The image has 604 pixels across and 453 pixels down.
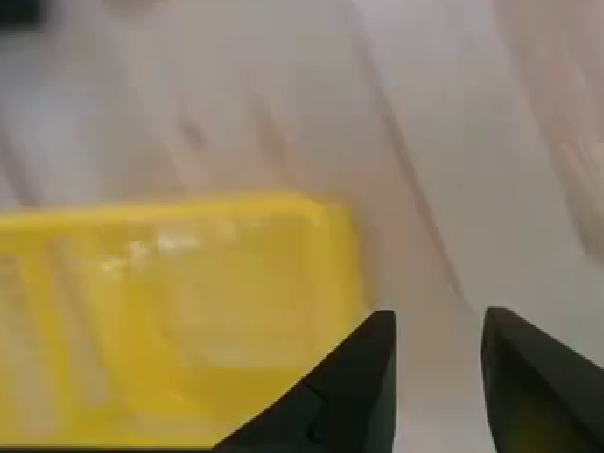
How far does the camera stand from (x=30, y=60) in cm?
25.7

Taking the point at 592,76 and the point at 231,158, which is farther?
the point at 231,158

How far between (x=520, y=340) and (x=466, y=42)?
0.405 feet

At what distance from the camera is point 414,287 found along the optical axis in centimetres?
20.8

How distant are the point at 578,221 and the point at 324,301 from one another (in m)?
0.098

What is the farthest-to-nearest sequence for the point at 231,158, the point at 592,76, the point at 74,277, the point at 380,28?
1. the point at 74,277
2. the point at 231,158
3. the point at 380,28
4. the point at 592,76

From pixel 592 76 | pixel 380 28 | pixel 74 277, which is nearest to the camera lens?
pixel 592 76

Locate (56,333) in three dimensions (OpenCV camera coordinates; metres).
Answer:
(-0.105, 0.047, 0.264)

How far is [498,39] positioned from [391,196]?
0.064 metres

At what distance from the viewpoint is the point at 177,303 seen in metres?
0.254

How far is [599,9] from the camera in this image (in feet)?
0.523

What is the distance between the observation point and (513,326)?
0.091 m

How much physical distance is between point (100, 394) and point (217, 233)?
100 millimetres

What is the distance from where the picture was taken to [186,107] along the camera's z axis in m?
0.231

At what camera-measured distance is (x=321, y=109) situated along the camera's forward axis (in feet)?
0.677

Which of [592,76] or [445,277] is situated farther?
[445,277]

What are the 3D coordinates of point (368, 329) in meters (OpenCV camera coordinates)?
(0.011, 0.017, 0.093)

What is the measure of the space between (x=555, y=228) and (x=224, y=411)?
0.160 m

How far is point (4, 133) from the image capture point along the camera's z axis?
275 millimetres

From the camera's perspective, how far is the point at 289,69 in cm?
20.8

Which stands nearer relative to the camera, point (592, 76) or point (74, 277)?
point (592, 76)

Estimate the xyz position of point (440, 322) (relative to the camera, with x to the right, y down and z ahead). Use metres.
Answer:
(0.052, 0.036, 0.207)

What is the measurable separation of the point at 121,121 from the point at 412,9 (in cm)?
12.8
